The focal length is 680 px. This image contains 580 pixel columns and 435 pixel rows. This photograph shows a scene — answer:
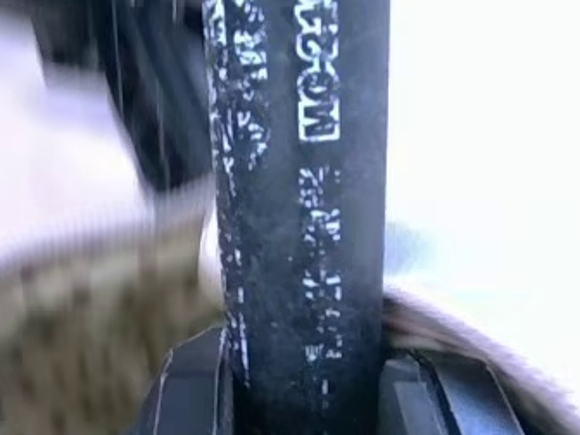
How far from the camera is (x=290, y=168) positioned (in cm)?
7.0

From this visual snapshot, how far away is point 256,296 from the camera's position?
0.245ft

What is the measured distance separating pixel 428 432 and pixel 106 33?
0.133 metres

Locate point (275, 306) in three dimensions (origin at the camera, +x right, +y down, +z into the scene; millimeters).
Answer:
(-2, 10, 74)

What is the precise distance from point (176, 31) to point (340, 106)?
103 mm

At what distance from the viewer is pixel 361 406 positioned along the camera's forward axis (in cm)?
7.8

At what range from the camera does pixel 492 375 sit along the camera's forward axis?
74 millimetres

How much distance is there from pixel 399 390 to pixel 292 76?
3.5cm

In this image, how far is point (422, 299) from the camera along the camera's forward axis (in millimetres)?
82

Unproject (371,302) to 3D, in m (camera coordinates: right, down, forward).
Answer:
(0.009, 0.010, 0.076)

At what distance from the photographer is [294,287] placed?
2.87 inches

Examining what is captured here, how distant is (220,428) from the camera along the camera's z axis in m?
0.068

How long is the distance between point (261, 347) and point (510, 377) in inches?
1.06

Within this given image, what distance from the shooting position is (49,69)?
7.30 inches

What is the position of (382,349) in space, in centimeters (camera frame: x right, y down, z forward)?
(1.1, 1.6, 8.2)

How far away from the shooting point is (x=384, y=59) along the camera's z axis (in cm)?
7.3
